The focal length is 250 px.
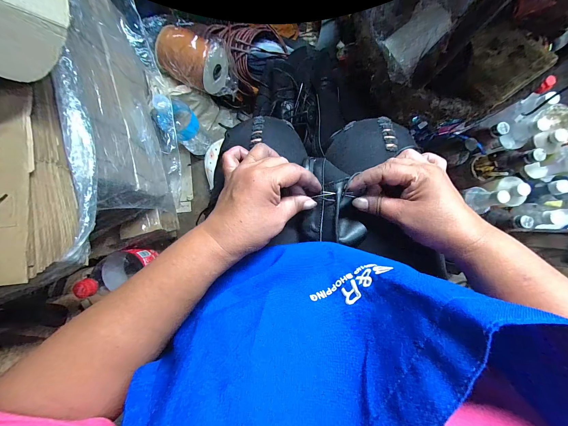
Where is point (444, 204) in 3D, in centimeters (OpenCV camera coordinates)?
(14.7, -0.8, 22.6)

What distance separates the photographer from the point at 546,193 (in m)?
0.582

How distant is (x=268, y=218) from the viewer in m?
0.229

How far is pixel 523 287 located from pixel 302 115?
0.523m

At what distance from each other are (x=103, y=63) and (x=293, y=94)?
1.283ft

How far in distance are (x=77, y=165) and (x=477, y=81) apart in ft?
2.051

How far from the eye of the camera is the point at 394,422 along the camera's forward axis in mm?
99

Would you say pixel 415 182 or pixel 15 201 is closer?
pixel 415 182

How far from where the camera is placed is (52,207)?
0.933 ft

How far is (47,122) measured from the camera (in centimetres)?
29.8

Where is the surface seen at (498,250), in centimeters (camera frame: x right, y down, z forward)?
(18.4, 3.3, 21.1)

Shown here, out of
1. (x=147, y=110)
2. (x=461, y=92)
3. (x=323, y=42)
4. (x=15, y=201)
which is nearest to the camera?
(x=15, y=201)

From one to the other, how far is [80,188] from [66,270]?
100 millimetres

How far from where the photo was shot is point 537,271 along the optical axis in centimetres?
20.2

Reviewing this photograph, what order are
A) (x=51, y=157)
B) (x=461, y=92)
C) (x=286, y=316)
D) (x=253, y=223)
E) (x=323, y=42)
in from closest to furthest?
(x=286, y=316)
(x=253, y=223)
(x=51, y=157)
(x=461, y=92)
(x=323, y=42)

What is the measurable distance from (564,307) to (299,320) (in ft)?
0.678

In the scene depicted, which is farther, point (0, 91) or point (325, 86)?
point (325, 86)

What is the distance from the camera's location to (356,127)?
0.332 meters

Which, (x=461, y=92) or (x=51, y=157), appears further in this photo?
(x=461, y=92)

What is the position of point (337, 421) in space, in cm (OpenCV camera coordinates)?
(2.5, 9.8, 11.6)

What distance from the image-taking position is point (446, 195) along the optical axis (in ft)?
0.752

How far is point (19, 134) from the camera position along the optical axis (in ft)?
0.886

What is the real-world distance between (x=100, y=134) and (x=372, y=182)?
0.373 m
